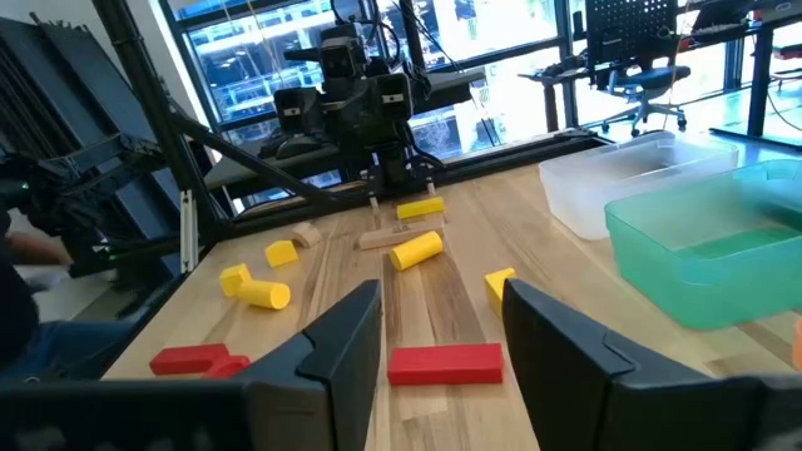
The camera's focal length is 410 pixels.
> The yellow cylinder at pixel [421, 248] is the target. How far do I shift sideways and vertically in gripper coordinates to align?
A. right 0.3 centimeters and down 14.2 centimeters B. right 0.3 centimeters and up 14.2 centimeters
A
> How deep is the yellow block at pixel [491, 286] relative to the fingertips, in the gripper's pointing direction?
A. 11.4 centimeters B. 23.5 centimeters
B
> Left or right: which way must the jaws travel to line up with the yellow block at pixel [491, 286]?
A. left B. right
B
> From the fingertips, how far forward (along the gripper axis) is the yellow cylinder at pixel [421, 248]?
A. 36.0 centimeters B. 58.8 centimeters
A
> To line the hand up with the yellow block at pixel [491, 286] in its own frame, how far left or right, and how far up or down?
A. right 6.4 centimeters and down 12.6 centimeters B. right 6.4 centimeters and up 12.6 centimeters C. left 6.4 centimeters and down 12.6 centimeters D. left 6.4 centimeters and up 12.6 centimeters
A
